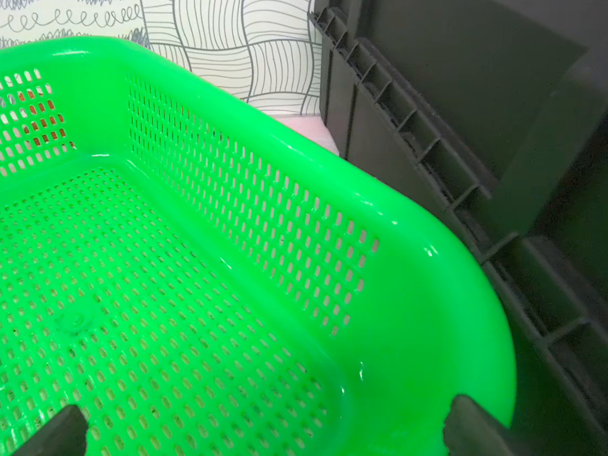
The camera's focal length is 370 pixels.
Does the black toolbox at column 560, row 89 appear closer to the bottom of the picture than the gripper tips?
No.
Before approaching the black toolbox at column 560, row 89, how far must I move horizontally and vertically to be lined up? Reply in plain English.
Go 9.0 centimetres right and 6.8 centimetres up.
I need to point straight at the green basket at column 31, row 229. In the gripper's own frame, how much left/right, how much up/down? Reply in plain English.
Move the gripper 18.0 centimetres left and 5.3 centimetres down.
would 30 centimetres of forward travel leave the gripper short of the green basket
no
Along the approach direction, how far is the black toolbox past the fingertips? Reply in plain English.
Close to 5.4 centimetres.
